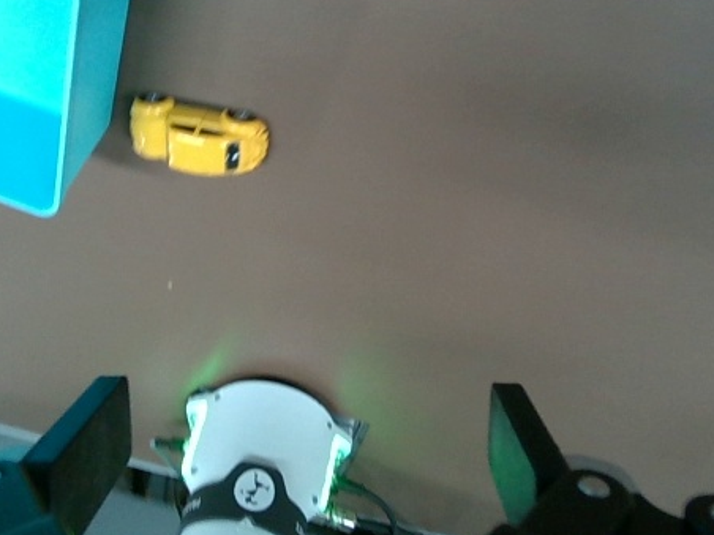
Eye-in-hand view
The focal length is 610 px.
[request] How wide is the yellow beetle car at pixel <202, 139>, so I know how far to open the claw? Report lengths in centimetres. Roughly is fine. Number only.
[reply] 5
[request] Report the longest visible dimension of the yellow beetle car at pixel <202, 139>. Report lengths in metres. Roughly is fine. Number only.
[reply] 0.11
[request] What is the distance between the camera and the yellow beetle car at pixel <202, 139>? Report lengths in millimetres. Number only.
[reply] 446
